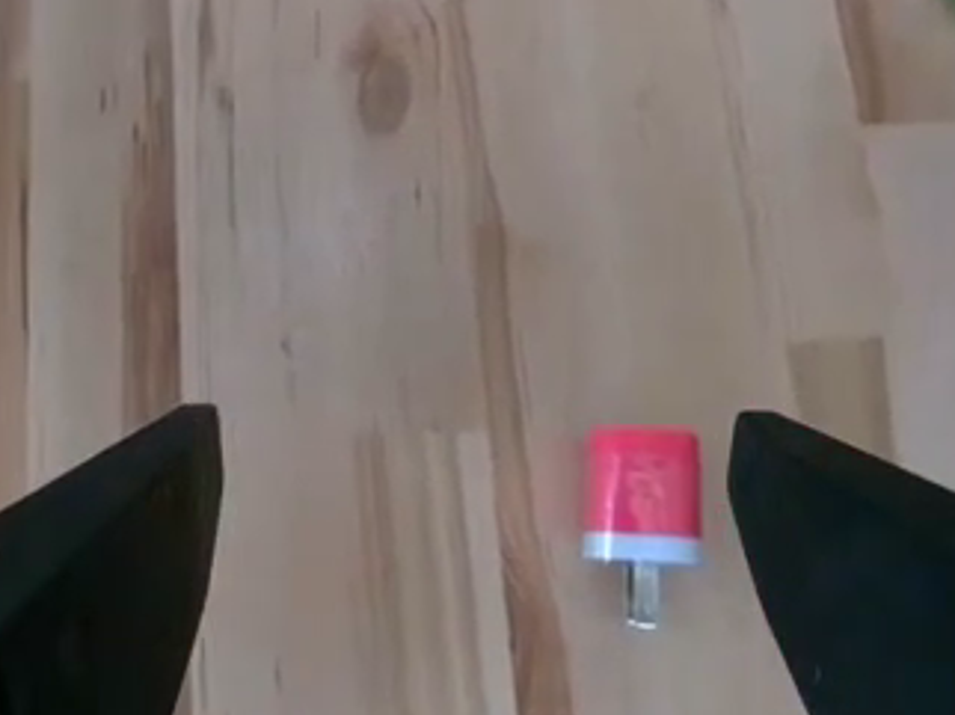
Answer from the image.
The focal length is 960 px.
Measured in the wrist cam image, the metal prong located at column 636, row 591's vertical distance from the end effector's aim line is 11.5 centimeters down.
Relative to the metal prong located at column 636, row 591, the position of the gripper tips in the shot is higher.
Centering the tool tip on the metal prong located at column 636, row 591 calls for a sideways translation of 6.0 centimeters right.
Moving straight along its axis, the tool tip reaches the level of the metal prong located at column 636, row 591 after 13.2 centimeters.
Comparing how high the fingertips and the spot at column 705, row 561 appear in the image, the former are higher.
